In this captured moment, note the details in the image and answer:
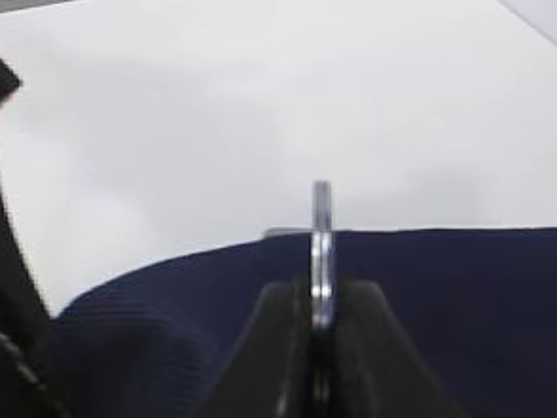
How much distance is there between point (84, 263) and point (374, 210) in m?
0.163

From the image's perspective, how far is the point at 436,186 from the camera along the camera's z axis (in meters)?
0.552

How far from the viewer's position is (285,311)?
0.106m

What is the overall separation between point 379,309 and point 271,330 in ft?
0.044

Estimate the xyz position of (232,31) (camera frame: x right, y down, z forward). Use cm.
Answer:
(-3.4, -13.1, 67.6)

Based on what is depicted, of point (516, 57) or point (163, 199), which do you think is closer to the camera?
point (163, 199)

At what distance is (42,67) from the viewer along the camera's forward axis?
24.71 inches

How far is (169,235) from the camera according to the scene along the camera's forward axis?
0.510 meters

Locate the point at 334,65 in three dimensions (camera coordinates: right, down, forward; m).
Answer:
(0.039, -0.101, 0.648)

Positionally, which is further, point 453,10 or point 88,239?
point 453,10

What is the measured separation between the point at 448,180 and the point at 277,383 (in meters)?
0.478

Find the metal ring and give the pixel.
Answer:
(319,243)

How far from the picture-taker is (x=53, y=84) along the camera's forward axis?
2.012ft

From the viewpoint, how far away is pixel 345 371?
94 millimetres

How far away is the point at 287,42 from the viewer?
2.185ft

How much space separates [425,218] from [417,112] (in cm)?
10.5

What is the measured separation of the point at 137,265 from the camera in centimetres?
49.1
